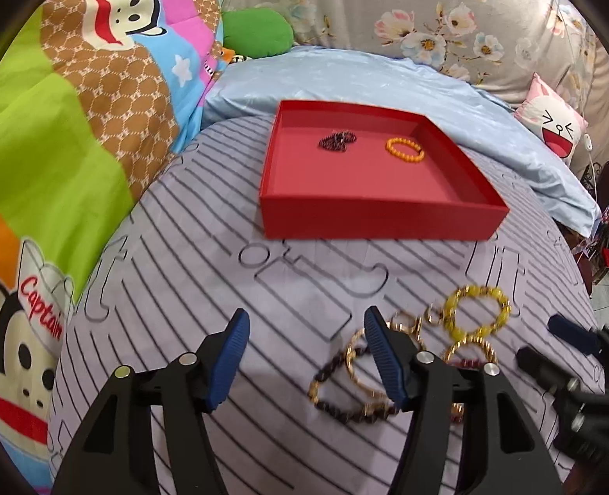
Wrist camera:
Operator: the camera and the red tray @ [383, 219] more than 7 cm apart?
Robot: yes
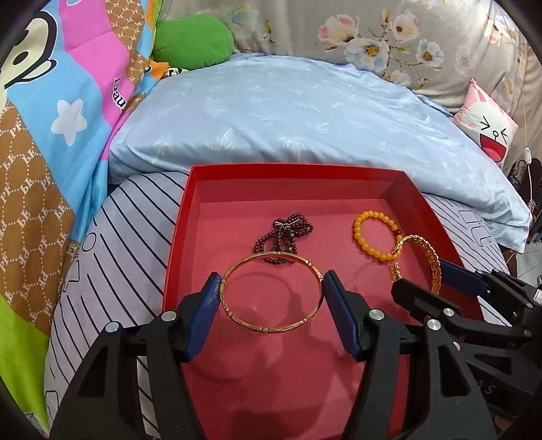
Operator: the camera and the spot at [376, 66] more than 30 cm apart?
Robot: yes
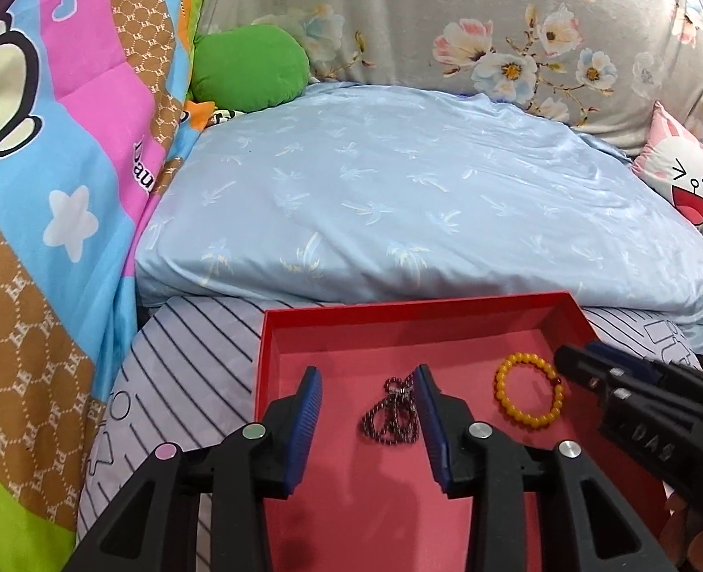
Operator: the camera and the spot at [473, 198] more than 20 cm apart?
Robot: yes
